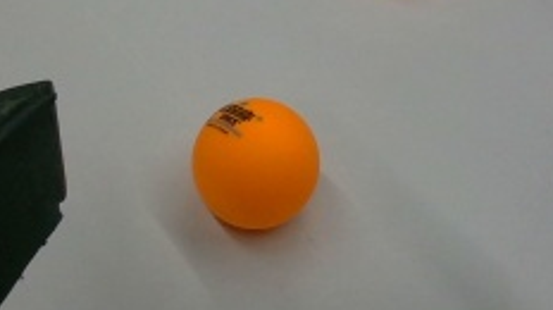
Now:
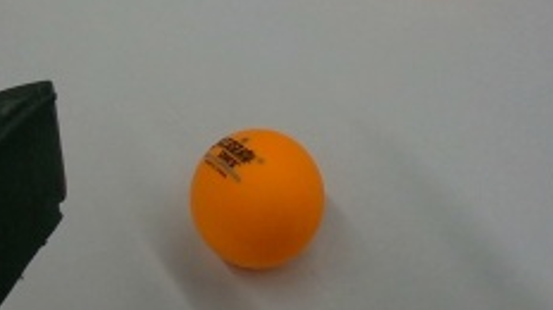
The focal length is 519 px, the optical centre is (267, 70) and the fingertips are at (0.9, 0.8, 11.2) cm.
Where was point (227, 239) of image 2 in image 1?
[227, 195]
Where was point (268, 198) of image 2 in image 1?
[267, 153]
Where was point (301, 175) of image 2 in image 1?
[297, 135]
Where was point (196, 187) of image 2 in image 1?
[199, 147]
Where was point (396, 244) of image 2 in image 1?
[388, 217]
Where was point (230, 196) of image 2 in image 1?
[230, 151]
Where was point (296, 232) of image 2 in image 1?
[293, 190]
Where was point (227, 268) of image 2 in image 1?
[227, 233]
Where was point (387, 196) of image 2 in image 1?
[378, 175]
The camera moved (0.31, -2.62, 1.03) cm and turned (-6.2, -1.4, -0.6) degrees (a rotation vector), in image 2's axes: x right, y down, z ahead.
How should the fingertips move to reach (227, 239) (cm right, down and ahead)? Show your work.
In image 1: (227, 195)
Lens distortion: small
Without the rotation = (227, 195) rotated by (6.2, 1.4, 0.6) degrees = (239, 136)
Parallax in y = 136 − 239 = -103 px
Pixels from centre = 136 − 70 = 66 px
Depth = (focal length × move down − pixels from centre × move ahead) ÷ parallax = (519 × (-2.62) − 66 × 1.03) ÷ (-103) = (-1359.78 − 67.98) ÷ (-103) = -1427.76 ÷ (-103) = 13.9 cm
Right of the camera = (x − centre x) × depth ÷ focal length = (227 − 267) × 13.9 ÷ 519 = -1.1 cm
Down from the camera = (y − centre y) × depth ÷ focal length = (239 − 70) × 13.9 ÷ 519 = 4.5 cm
Offset = (right, down, depth) − fingertips = (-1.1, 4.5, 13.9) − (0.9, 0.8, 11.2) = (-2.0, 3.7, 2.7) cm
Between the fingers? no
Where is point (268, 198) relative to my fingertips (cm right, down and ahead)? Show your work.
In image 1: (267, 153)
Lens distortion: small
Without the rotation = (267, 153) rotated by (6.2, 1.4, 0.6) degrees = (279, 96)
Parallax in y = 96 − 198 = -102 px
Pixels from centre = 96 − 70 = 26 px
Depth = (focal length × move down − pixels from centre × move ahead) ÷ parallax = (519 × (-2.62) − 26 × 1.03) ÷ (-102) = (-1359.78 − 26.78) ÷ (-102) = -1386.56 ÷ (-102) = 13.6 cm
Right of the camera = (x − centre x) × depth ÷ focal length = (268 − 267) × 13.6 ÷ 519 = 0.0 cm
Down from the camera = (y − centre y) × depth ÷ focal length = (198 − 70) × 13.6 ÷ 519 = 3.4 cm
Offset = (right, down, depth) − fingertips = (0.0, 3.4, 13.6) − (0.9, 0.8, 11.2) = (-0.9, 2.6, 2.4) cm
Between the fingers? no
